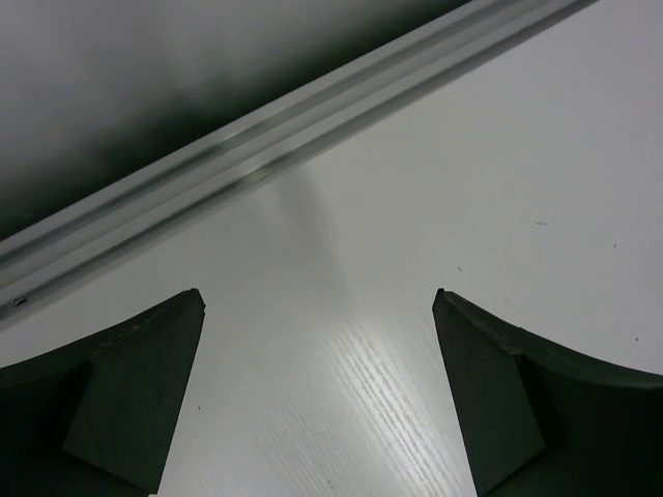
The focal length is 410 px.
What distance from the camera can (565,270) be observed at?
303 mm

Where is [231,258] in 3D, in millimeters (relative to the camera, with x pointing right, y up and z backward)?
(-70, -6, -275)

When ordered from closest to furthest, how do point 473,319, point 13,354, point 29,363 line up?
point 29,363
point 473,319
point 13,354

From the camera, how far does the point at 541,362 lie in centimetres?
7.9

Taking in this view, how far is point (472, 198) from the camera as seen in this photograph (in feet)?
0.974

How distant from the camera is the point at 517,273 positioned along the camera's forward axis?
0.298 m

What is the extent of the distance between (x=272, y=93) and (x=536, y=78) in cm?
21.5

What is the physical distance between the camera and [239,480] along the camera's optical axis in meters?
0.269

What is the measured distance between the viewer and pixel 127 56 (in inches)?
10.14

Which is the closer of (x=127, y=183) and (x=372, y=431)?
(x=372, y=431)

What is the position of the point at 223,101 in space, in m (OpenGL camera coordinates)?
(-0.097, 0.127, -0.348)

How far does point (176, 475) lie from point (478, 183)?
0.290m

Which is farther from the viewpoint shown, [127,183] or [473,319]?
[127,183]

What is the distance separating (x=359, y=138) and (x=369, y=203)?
4.7cm

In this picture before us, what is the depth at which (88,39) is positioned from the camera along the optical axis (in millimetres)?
230

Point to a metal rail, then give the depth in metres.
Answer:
(259, 141), 0.309 metres

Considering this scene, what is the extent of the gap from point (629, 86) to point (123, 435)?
0.398 m

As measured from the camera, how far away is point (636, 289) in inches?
12.18
